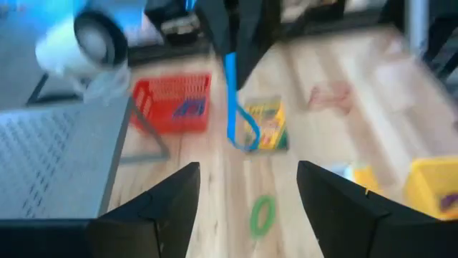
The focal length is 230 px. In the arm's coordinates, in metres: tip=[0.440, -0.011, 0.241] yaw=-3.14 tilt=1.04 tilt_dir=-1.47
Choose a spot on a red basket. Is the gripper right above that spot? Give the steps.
Red basket: at (170, 97)
Spot straight below the gripper: below the image
Offset right in the image ≈ -0.175 m
Offset up in the image ≈ 0.309 m
Image right, in the arm's axes = (cos(yaw), sin(yaw)) = (cos(-3.14), sin(-3.14)) = (-1.000, -0.002)
Image up, in the arm's axes = (-sin(yaw), cos(yaw)) = (0.002, -1.000)
Move = offset right * image right + offset up * image up = -0.175 * (-1.000, -0.002) + 0.309 * (0.002, -1.000) = (0.176, -0.309) m
Goal = tip + move = (0.440, -0.011) + (0.176, -0.309) = (0.616, -0.320) m
Length of the move = sqrt(0.176^2 + (-0.309)^2) = 0.356 m
Lined up (within 0.02 m)? 0.356 >= 0.02, so no
